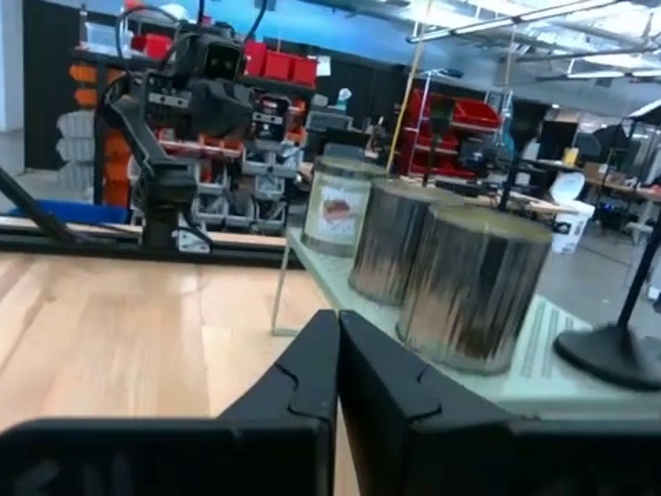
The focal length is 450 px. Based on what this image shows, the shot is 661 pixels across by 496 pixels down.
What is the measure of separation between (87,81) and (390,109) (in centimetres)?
327.6

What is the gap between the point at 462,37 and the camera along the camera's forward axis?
507.4cm

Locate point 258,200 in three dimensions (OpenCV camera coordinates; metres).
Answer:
(-0.387, -0.251, 2.329)

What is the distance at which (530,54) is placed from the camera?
5193 mm

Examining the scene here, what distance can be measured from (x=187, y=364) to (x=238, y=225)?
1927 millimetres

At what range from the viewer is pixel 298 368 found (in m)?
0.072

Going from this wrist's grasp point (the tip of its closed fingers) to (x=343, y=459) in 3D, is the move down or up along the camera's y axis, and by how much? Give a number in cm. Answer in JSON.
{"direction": "down", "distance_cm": 15.7}

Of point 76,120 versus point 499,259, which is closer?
point 499,259

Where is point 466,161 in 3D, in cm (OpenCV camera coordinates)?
(148.8, -95.2, 505.3)

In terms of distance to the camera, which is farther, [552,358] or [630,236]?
[630,236]

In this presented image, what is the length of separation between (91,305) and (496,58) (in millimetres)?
5628

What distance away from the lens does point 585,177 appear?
5458mm

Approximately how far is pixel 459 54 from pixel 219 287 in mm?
5252

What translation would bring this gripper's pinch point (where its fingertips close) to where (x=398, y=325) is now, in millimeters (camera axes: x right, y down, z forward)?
(44, 33, 191)

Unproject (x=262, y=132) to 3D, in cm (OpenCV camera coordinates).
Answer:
(-34.1, -56.9, 217.5)

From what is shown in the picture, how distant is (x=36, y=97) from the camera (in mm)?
3194

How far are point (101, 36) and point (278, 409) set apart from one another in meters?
2.614

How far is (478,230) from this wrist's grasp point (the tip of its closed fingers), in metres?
0.165

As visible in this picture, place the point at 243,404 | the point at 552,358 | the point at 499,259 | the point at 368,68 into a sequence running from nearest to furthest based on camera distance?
the point at 243,404 → the point at 499,259 → the point at 552,358 → the point at 368,68

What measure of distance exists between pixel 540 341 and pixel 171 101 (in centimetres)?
44.3

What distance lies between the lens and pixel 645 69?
5221 millimetres

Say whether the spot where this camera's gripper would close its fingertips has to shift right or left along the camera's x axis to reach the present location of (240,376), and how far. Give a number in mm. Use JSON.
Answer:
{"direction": "left", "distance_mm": 94}

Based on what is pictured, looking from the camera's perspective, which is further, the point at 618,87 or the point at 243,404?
the point at 618,87

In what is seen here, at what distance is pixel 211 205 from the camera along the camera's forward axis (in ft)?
7.272

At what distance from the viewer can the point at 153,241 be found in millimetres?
694

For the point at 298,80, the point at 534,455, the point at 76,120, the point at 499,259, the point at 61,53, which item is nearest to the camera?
the point at 534,455

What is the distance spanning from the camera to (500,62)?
17.156ft
